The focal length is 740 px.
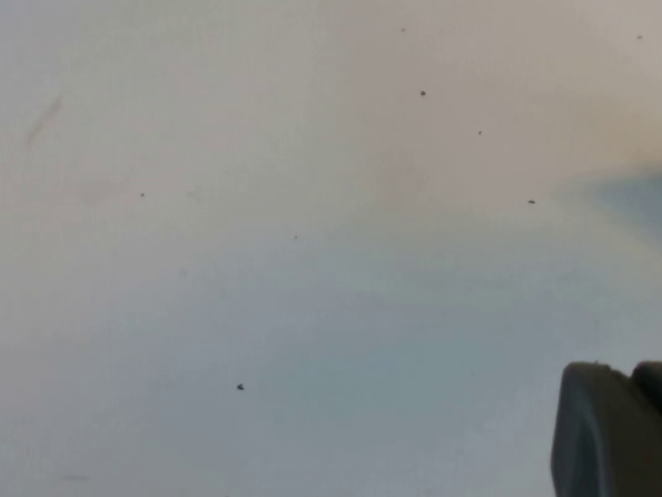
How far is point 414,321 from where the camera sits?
0.314 metres

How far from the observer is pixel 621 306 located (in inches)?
12.02

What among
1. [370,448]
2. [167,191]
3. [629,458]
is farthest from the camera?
[167,191]

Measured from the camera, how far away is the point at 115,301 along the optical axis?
0.346 meters

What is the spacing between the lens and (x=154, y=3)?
55.7cm

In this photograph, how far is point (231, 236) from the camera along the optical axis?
0.366 meters

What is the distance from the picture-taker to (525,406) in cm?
28.0

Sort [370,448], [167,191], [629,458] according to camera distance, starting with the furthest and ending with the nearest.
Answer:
[167,191] → [370,448] → [629,458]

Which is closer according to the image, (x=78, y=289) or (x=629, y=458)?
(x=629, y=458)

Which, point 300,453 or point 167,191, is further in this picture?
point 167,191

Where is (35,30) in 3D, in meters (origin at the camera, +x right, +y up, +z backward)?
(-0.216, 0.160, -0.553)

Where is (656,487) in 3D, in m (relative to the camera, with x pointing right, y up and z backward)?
(0.033, -0.025, -0.076)

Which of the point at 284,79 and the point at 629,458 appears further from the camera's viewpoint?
the point at 284,79

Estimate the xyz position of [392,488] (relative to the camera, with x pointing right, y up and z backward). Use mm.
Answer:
(22, -86, -265)

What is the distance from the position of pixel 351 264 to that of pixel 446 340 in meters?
0.061

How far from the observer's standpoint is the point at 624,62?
421 mm

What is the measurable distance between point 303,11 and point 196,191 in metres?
0.188

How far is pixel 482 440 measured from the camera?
0.895 ft

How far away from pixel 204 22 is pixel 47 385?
30.1 centimetres

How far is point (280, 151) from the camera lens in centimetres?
40.9

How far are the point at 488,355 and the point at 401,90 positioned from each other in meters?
0.192

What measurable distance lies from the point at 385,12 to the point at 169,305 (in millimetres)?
265

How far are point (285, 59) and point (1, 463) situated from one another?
0.291 m
